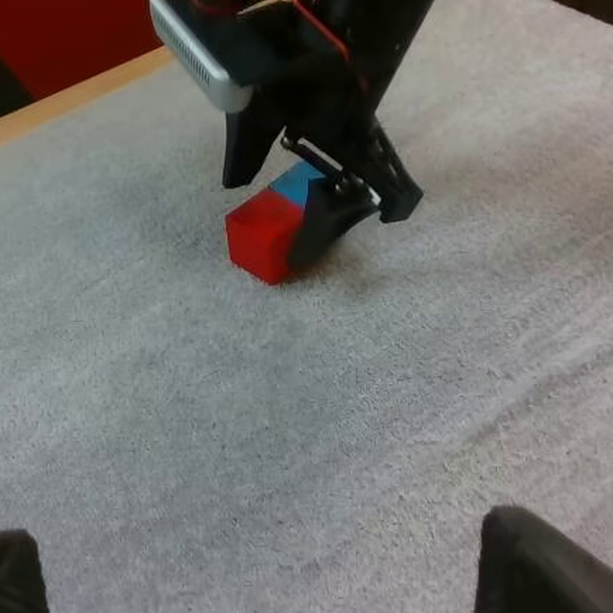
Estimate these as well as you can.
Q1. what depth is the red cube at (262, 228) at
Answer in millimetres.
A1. 540

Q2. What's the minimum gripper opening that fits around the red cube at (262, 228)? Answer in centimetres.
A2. 4.4

